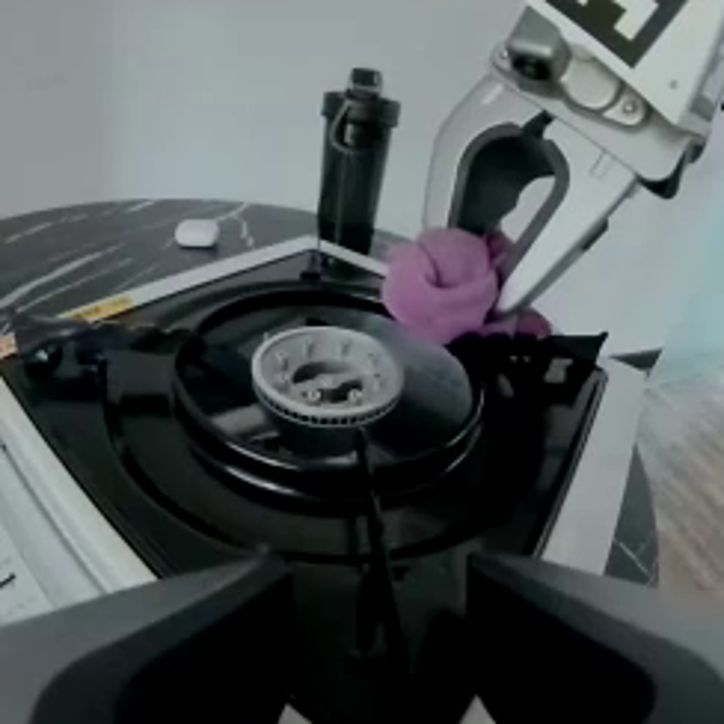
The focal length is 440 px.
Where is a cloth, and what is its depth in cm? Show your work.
Pixel: (443, 280)
Edges: (456, 230), (468, 333)
Size in pixels = √((468 − 456)² + (333 − 230)²) = 104 px
Physical size ≈ 4.9 cm
Depth = focal length × physical size ÷ size in pixels = 440 × 4.9 ÷ 104 = 20.7 cm
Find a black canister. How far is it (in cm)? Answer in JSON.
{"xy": [363, 117], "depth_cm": 44.6}
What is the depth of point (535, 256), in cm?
20.7
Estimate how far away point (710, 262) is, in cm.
179.3
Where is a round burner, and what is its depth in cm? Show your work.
Pixel: (316, 375)
Edges: (253, 378), (402, 378)
Size in pixels = 402 − 253 = 149 px
Physical size ≈ 6.4 cm
Depth = focal length × physical size ÷ size in pixels = 440 × 6.4 ÷ 149 = 18.9 cm
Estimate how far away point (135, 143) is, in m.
0.78
